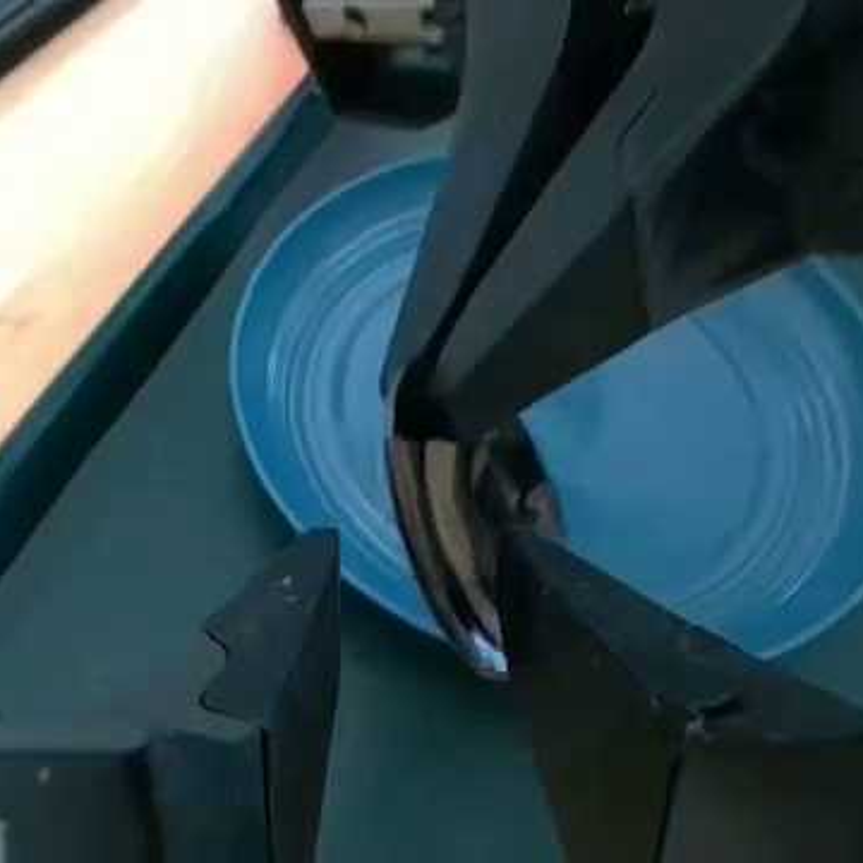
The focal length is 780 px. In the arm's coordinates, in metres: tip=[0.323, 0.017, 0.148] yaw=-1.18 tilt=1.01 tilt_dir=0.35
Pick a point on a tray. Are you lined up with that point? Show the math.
Tray: at (113, 523)
Going straight down, the gripper lands at: (348, 826)
Error right in the picture ≈ -0.091 m
Error up in the picture ≈ 0.105 m
Picture right, in the arm's axes = (cos(yaw), sin(yaw)) = (cos(-1.18), sin(-1.18)) = (0.381, -0.925)
Picture up, in the arm's axes = (-sin(yaw), cos(yaw)) = (0.925, 0.381)
Move = error right × picture right + error up × picture up = -0.091 × (0.381, -0.925) + 0.105 × (0.925, 0.381) = (0.062, 0.124) m
New position = tip + move = (0.323, 0.017) + (0.062, 0.124) = (0.385, 0.141) m
Distance to move = √(0.062² + 0.124²) = 0.139 m
Lined up (within 0.02 m)? 0.139 ≥ 0.02, so no
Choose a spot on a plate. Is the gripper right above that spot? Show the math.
Plate: at (727, 447)
Going straight down, the gripper lands at: (348, 826)
Error right in the picture ≈ 0.158 m
Error up in the picture ≈ 0.144 m
Picture right, in the arm's axes = (cos(yaw), sin(yaw)) = (cos(-1.18), sin(-1.18)) = (0.381, -0.925)
Picture up, in the arm's axes = (-sin(yaw), cos(yaw)) = (0.925, 0.381)
Move = error right × picture right + error up × picture up = 0.158 × (0.381, -0.925) + 0.144 × (0.925, 0.381) = (0.193, -0.091) m
New position = tip + move = (0.323, 0.017) + (0.193, -0.091) = (0.516, -0.074) m
Distance to move = √(0.193² + (-0.091)²) = 0.213 m
Lined up (within 0.02 m)? 0.213 ≥ 0.02, so no
